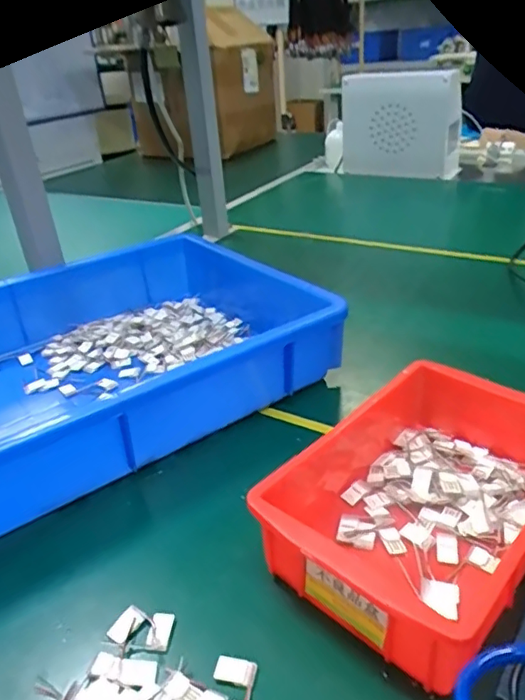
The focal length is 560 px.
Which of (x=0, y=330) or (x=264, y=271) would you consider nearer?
(x=0, y=330)

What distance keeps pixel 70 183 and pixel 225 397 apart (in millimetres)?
800

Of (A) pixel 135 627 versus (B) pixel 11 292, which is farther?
(B) pixel 11 292

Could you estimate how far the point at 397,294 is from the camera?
625mm

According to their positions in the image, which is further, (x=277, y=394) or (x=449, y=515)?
(x=277, y=394)

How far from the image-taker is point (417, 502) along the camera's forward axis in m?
0.360

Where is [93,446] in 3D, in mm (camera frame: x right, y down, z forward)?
(-112, 64, 368)

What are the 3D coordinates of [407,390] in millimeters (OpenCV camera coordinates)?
(104, 29, 399)

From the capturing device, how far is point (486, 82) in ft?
5.537

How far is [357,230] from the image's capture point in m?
1.146

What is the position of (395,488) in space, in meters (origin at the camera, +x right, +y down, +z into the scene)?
(0.089, 0.093, 0.372)

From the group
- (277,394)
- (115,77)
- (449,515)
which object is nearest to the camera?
(449,515)

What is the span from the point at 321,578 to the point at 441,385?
0.173 meters

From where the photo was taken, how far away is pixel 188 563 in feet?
1.116

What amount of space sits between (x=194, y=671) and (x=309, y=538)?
8.9 cm

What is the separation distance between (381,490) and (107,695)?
0.658 feet

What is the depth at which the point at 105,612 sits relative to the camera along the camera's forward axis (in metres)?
0.314

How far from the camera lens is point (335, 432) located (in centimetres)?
35.5

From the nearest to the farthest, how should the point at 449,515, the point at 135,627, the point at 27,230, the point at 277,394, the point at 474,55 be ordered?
the point at 135,627 < the point at 449,515 < the point at 277,394 < the point at 27,230 < the point at 474,55

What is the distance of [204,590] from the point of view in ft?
1.065

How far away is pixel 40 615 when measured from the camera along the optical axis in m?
0.316

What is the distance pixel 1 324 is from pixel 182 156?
37.2 centimetres

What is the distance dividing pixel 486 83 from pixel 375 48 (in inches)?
40.78
